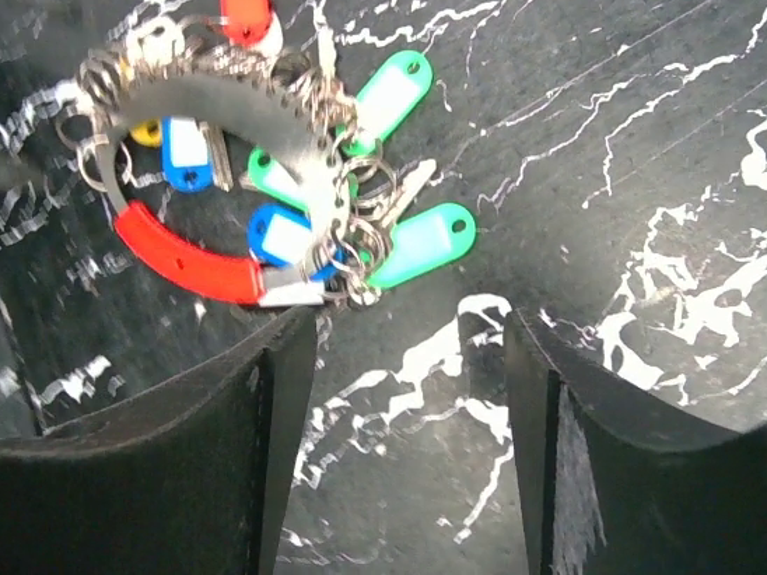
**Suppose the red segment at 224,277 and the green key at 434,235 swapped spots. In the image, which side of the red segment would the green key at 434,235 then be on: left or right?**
Left.

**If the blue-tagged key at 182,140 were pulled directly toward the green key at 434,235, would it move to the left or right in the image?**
Right.

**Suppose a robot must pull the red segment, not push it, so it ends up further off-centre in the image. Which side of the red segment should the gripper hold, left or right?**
Left.

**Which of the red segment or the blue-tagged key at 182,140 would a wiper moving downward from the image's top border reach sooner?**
The blue-tagged key.

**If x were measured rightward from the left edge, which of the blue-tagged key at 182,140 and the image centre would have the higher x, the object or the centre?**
The centre.

